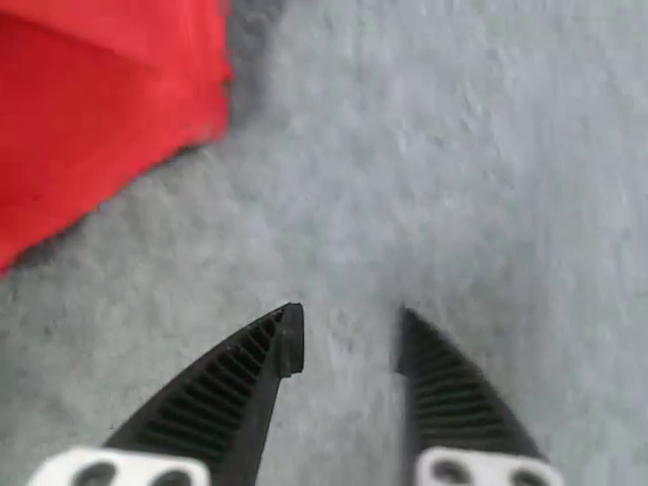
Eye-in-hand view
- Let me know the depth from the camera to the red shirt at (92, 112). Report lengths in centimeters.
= 20.4
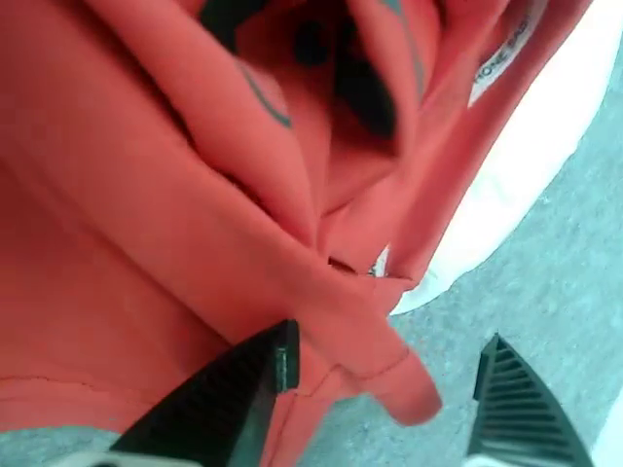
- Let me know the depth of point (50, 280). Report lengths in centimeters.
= 12.9
